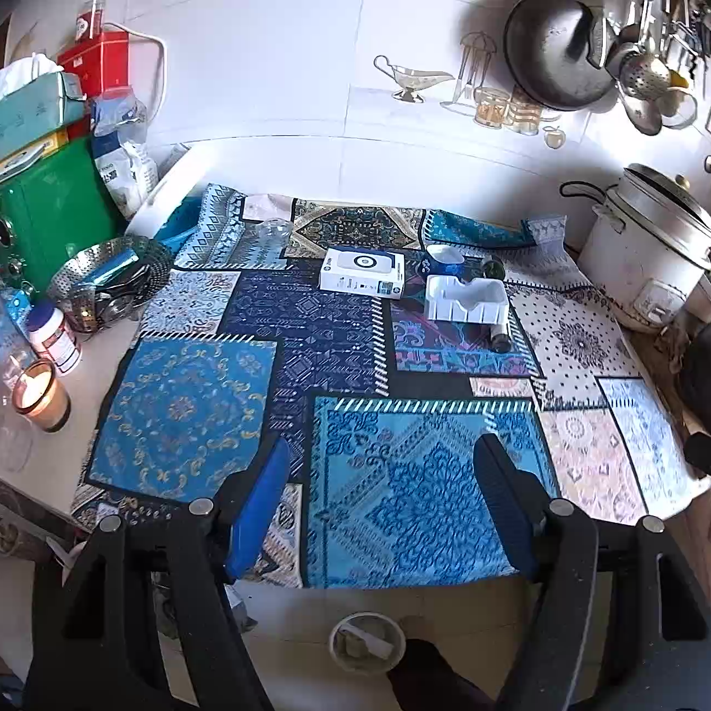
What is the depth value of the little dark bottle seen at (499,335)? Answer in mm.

approx. 409 mm

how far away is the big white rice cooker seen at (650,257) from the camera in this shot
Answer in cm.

approx. 40.7 cm

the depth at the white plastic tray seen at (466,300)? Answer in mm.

approx. 434 mm

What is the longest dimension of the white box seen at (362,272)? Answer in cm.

approx. 11.2 cm

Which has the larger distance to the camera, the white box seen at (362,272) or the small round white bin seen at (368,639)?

the small round white bin

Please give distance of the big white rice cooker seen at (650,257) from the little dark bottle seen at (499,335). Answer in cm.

approx. 31.7 cm

